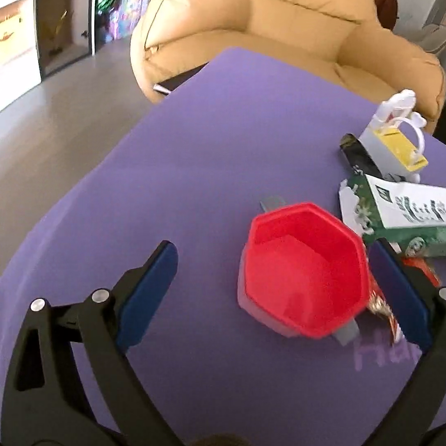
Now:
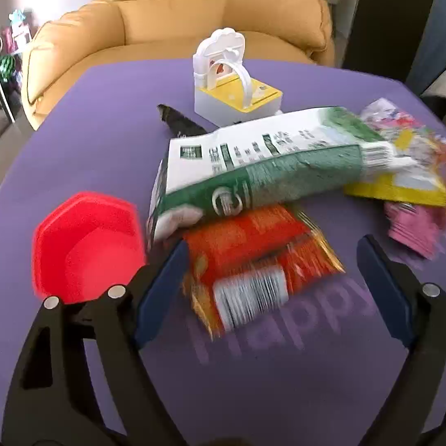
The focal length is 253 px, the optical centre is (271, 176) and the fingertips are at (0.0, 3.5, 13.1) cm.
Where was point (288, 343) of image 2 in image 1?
[410, 361]
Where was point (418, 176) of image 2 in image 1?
out of view
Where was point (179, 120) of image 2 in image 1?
[360, 154]
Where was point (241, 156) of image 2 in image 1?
[417, 211]
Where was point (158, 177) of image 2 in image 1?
[356, 205]
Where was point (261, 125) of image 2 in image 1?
[428, 190]
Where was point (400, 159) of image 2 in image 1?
out of view
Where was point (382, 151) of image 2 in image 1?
out of view
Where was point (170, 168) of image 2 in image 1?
[379, 204]
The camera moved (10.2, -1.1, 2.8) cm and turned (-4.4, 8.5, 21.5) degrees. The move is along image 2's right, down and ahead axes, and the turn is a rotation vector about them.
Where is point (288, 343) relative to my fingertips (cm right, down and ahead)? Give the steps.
In image 1: (410, 361)
Lens distortion: too large to triangulate
Estimated depth ≈ 10.8 cm
Right of the camera ≈ 0.8 cm
Down from the camera ≈ 8.5 cm
From the fingertips = (right, down, depth) − fingertips = (0.8, 8.5, 10.8) − (0.0, 3.5, 13.1) = (0.8, 5.0, -2.3) cm
Between the fingers? no
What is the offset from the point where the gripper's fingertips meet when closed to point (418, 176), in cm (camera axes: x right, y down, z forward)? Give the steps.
In image 1: out of view, so can't triangulate
Estimated depth ≈ 14.8 cm
Right of the camera ≈ 9.8 cm
Down from the camera ≈ 0.0 cm
From the fingertips = (right, down, depth) − fingertips = (9.8, 0.0, 14.8) − (0.0, 3.5, 13.1) = (9.8, -3.5, 1.7) cm
Between the fingers? no
